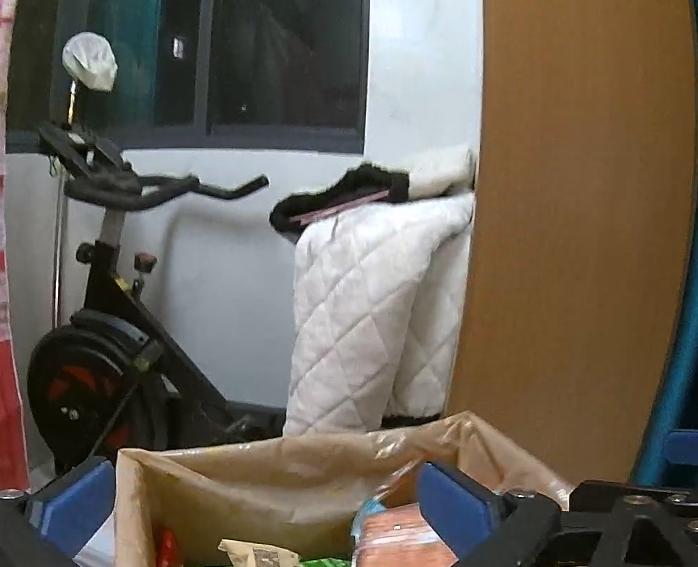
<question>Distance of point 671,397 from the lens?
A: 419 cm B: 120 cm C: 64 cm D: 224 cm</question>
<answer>C</answer>
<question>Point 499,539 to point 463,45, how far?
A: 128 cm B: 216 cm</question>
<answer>A</answer>
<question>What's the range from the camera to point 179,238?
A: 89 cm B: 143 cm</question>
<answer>B</answer>
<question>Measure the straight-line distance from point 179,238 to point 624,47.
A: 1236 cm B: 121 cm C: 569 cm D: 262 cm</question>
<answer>B</answer>
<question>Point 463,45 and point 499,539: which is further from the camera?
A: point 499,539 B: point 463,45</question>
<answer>B</answer>
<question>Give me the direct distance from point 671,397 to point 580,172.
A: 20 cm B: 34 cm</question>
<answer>B</answer>
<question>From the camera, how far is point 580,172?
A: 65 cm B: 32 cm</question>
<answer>A</answer>
